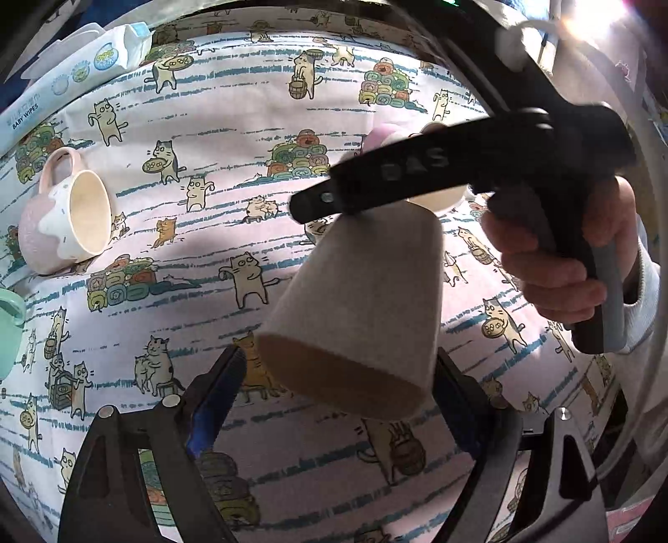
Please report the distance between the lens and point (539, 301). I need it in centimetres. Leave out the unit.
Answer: 9.8
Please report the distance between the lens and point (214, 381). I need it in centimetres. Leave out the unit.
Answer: 8.2
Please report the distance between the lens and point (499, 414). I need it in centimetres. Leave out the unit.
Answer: 6.0
